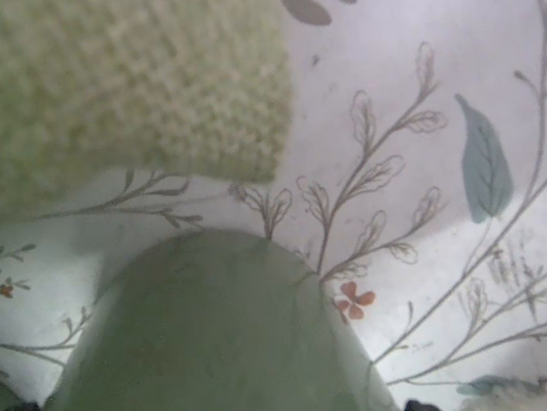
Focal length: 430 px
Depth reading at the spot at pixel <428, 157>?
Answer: about 126 mm
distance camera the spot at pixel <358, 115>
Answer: about 120 mm
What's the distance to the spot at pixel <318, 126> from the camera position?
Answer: about 119 mm
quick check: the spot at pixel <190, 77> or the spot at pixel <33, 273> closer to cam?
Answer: the spot at pixel <190, 77>
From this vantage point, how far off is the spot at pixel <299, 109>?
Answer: about 117 mm
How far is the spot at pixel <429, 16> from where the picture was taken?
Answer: about 114 mm
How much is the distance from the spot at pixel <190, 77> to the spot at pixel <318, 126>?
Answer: about 79 mm
